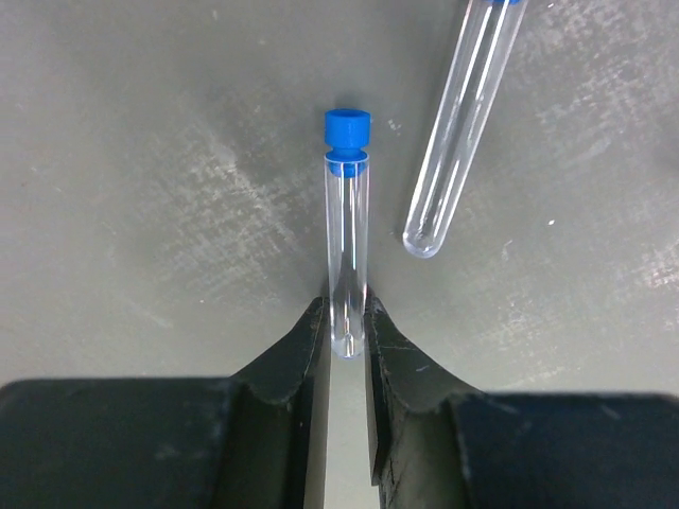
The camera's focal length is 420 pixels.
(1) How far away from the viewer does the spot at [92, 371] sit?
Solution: It's roughly 18.0 centimeters from the lens.
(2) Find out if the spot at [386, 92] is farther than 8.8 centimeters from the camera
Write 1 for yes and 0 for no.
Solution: 1
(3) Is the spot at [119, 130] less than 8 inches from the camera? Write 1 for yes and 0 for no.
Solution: 1
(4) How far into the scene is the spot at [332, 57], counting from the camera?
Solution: Looks like 11.2 centimeters.
